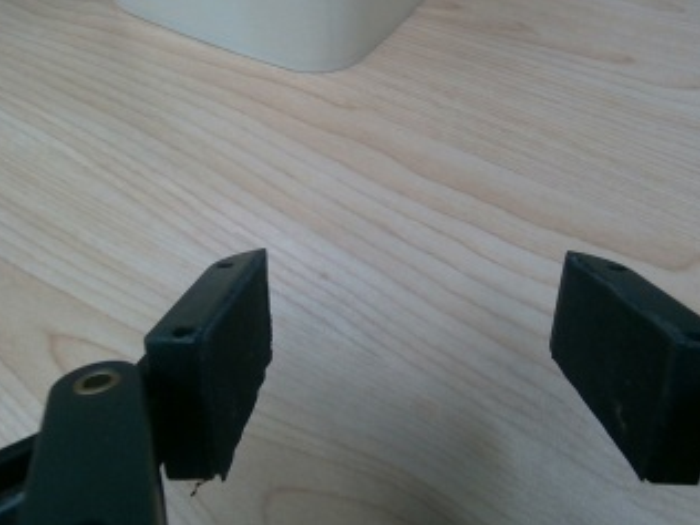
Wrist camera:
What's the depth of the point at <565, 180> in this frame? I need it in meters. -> 0.168 meters
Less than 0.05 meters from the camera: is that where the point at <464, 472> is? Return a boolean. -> false
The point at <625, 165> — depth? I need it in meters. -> 0.172 meters
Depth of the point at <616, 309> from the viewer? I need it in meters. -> 0.078 meters
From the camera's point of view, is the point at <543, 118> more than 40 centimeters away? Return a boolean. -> false
